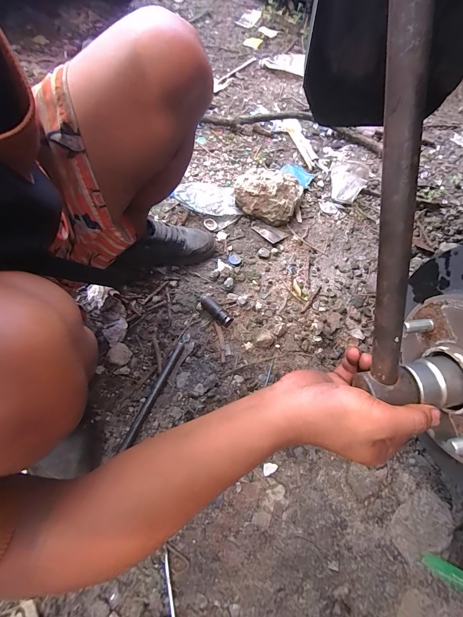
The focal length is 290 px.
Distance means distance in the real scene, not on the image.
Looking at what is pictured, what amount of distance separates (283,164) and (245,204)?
26.9 centimetres

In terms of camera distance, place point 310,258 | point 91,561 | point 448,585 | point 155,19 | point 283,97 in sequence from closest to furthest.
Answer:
point 91,561 → point 155,19 → point 448,585 → point 310,258 → point 283,97

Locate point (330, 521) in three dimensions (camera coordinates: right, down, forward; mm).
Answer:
(157, 334, 455)

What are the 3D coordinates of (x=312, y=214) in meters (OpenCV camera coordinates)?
(0.226, -0.262, 0.789)

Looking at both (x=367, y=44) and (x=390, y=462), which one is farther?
(x=390, y=462)

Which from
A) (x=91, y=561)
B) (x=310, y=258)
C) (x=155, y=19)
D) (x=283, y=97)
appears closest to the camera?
(x=91, y=561)

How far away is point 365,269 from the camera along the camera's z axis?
70.1 centimetres

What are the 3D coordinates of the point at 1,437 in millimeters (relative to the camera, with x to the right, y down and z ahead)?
(-130, 73, 173)

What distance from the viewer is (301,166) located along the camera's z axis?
2.915 ft

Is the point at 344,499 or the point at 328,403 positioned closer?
the point at 328,403

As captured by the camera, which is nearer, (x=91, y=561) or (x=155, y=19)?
(x=91, y=561)

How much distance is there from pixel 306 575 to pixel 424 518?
0.201 m

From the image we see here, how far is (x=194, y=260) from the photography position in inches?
27.25

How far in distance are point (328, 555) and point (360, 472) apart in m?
0.126

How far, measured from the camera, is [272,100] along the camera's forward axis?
104.9cm

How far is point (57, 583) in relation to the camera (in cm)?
22.9

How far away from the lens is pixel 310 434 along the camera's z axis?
0.220 meters

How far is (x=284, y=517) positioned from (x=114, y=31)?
2.173ft

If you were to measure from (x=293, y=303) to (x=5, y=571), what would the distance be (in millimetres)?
572

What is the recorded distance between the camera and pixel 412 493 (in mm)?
456

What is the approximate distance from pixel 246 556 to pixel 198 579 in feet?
0.244

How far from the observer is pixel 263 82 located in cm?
110.6

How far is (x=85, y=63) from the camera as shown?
0.310 m
